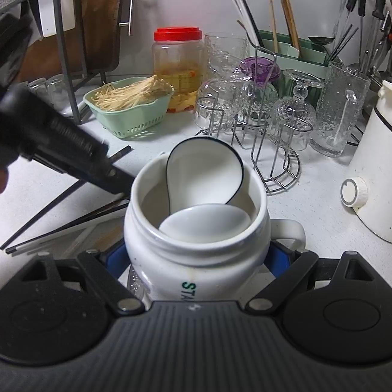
Operator: Need the closer of the white mug seen at (x=195, y=265) and the green utensil holder seen at (x=291, y=49) to the camera.
Robot: white mug
Operator: Give the 3D distance separating the red-lidded jar seen at (x=179, y=60) and the white mug seen at (x=195, y=265). Use centimeters. Just the number.
Robot: 37.9
Operator: From where this photo was taken, how far away is the surface at (x=81, y=207)? Use centimeters. Just the number.
Robot: 24.8
Operator: Which is the more faraway one, the red-lidded jar seen at (x=179, y=60) or the surface at (x=9, y=176)?
Robot: red-lidded jar seen at (x=179, y=60)
Operator: Please tell me the depth of the surface at (x=151, y=200) as seen from the camera. Use centimeters. Just the number.
Robot: 11.5
Operator: Tell me the distance from the viewpoint to the surface at (x=140, y=144). Use centimeters. Just the number.
Robot: 33.9
Operator: Which is nearest the camera out of the surface at (x=202, y=132) and the surface at (x=382, y=200)?
Robot: surface at (x=382, y=200)
